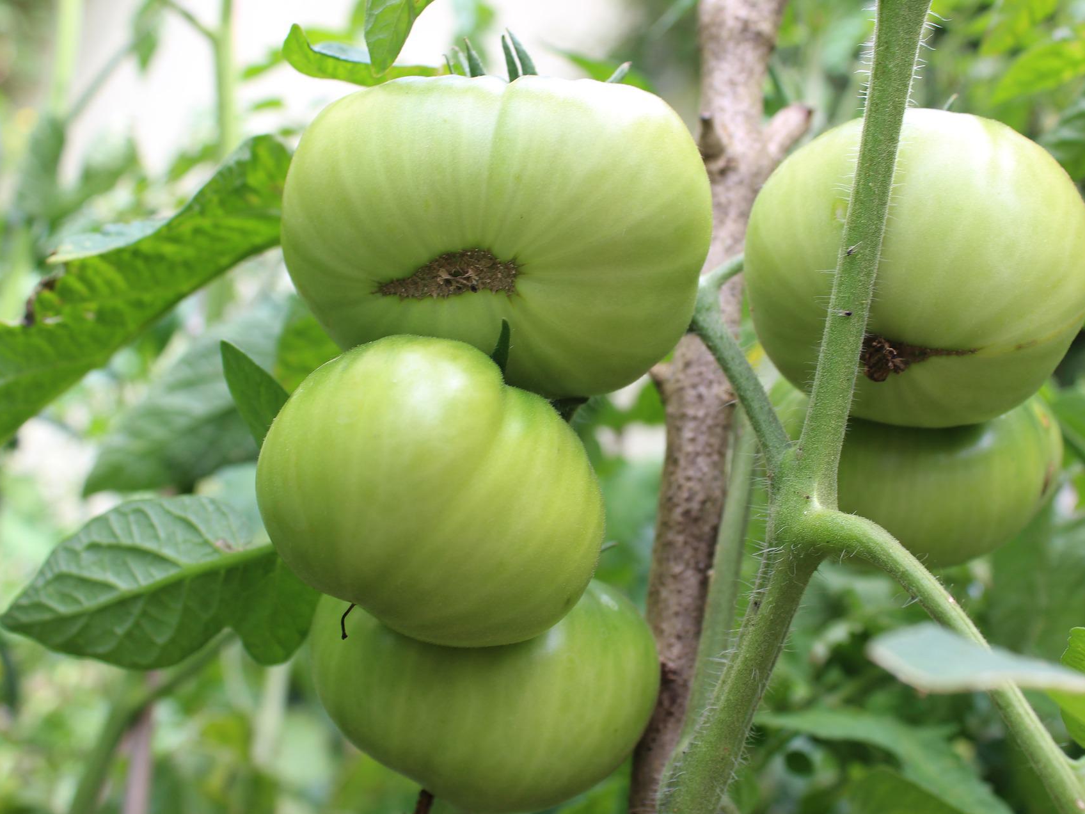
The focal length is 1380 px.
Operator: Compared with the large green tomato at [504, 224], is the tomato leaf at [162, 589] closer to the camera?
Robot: nope
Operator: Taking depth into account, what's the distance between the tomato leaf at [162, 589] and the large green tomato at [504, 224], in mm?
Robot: 149mm
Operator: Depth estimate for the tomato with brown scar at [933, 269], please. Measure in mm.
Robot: 308mm
